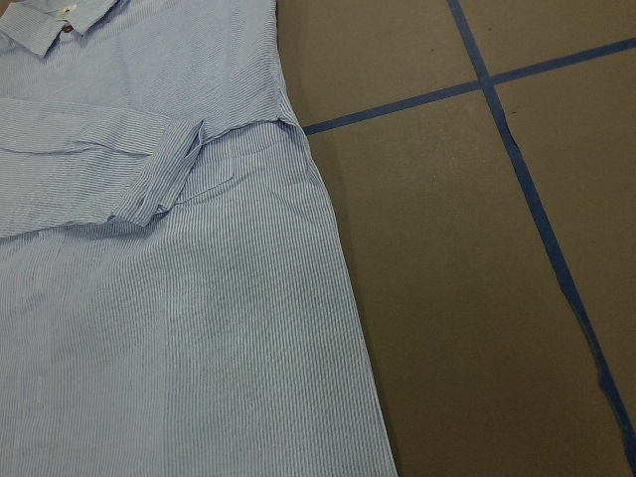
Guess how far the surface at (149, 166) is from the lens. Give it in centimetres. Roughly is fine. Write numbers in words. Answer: Forty-two centimetres
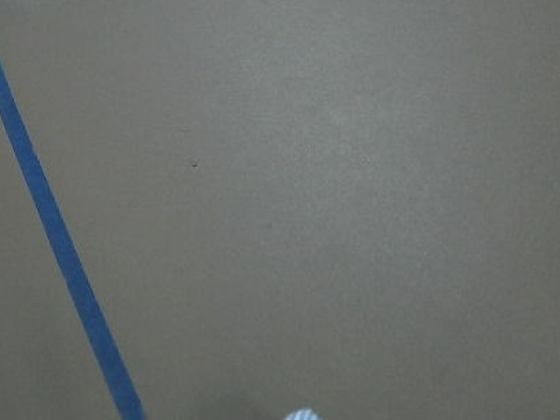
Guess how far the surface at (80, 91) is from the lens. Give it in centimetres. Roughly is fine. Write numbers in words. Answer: Thirty-four centimetres
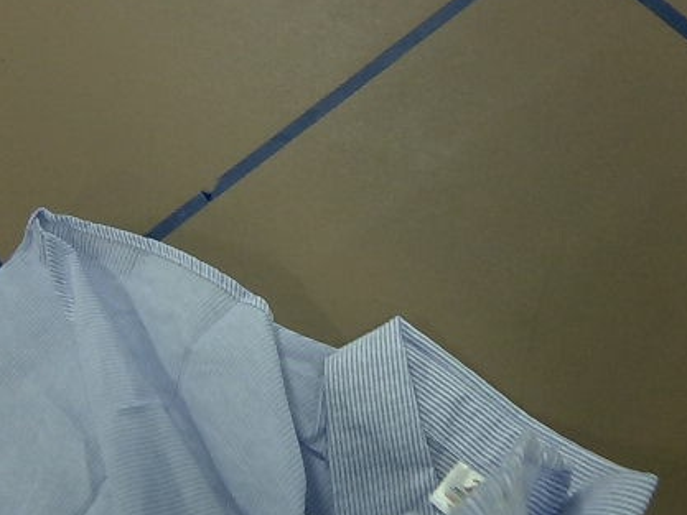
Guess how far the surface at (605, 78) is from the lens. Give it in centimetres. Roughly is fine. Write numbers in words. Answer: Forty-two centimetres
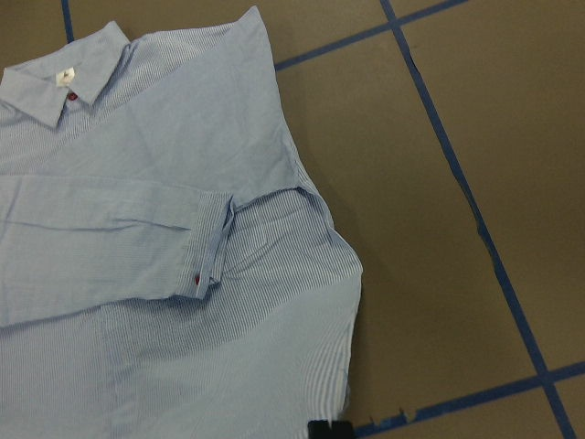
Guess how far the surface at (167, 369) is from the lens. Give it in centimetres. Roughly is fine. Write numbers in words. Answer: Forty-three centimetres
